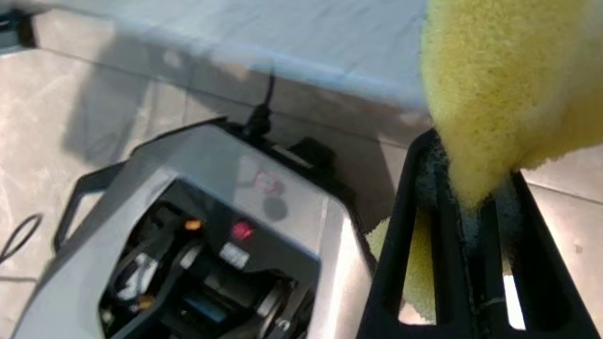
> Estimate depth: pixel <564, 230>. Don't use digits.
One hundred two centimetres.
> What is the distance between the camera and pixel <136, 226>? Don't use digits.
One hundred two centimetres.
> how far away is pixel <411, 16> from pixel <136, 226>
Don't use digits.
Eighty-nine centimetres.
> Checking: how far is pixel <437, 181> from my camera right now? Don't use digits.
Thirteen centimetres.
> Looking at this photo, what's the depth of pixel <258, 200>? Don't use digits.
Ninety-three centimetres.
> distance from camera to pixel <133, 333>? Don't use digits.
Ninety-two centimetres.
